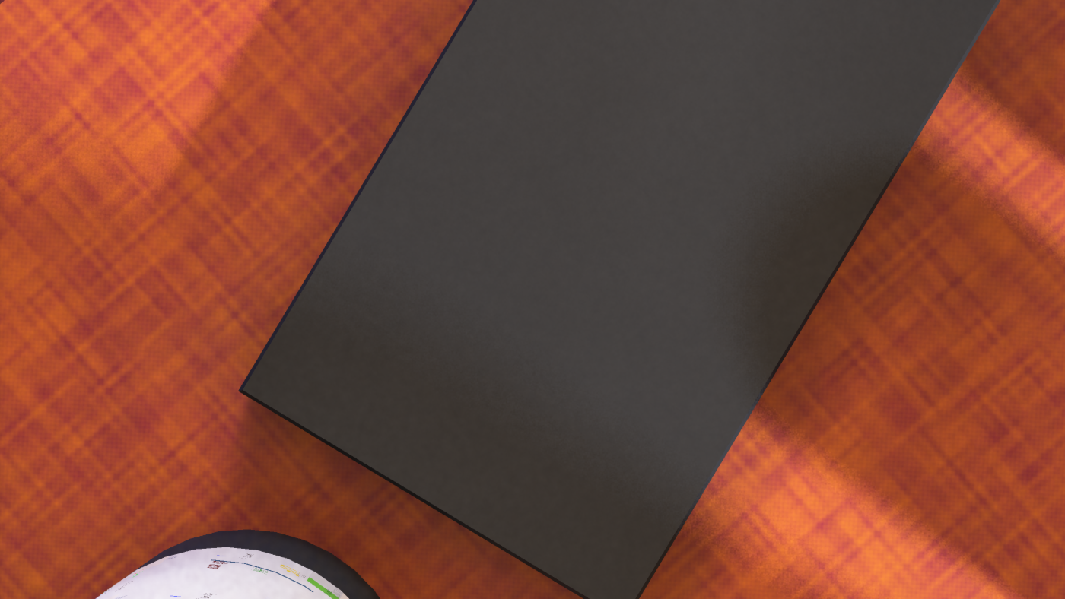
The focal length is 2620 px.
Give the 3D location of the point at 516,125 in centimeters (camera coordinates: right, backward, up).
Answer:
(-0.3, -57.0, 3.8)

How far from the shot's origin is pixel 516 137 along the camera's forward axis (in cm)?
57.0

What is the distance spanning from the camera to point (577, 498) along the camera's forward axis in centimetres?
57.1

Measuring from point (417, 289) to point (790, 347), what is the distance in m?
0.082

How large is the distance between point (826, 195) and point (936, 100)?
32mm

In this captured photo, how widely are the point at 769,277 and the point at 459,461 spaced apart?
78 millimetres

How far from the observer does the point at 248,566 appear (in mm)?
529

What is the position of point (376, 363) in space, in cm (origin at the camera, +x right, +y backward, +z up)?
(-3.4, -57.1, -1.4)

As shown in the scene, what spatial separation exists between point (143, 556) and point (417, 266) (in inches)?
3.76

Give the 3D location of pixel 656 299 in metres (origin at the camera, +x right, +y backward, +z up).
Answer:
(0.027, -0.571, 0.000)

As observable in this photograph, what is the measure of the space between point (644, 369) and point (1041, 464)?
9.8 centimetres

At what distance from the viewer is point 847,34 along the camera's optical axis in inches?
22.43

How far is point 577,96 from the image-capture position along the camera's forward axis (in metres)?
0.570

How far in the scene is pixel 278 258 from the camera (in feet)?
1.959

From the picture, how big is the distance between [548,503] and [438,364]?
0.039 metres

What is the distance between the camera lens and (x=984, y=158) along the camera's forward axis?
0.596m

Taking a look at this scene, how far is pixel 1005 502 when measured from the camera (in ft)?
1.958

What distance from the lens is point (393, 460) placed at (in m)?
0.571
